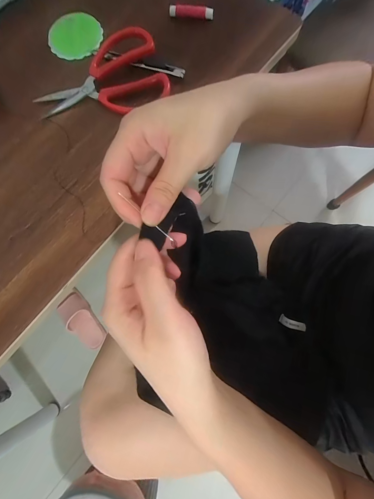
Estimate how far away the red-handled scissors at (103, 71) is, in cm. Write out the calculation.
Opposite edges: (43, 117), (151, 36)
Actual size across the view ≈ 16.4 cm
Apparent size = √((151 - 43)² + (117 - 36)²) = 135 px
Focal length ≈ 260 px
Distance from the camera = focal length · actual size / apparent size = 260 · 16.4 / 135 = 31.6 cm
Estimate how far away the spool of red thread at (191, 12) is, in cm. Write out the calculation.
Opposite edges: (169, 10), (213, 14)
Actual size across the view ≈ 5.8 cm
Apparent size = √((213 - 169)² + (14 - 10)²) = 44 px
Distance from the camera = focal length · actual size / apparent size = 260 · 5.8 / 44 = 34.3 cm
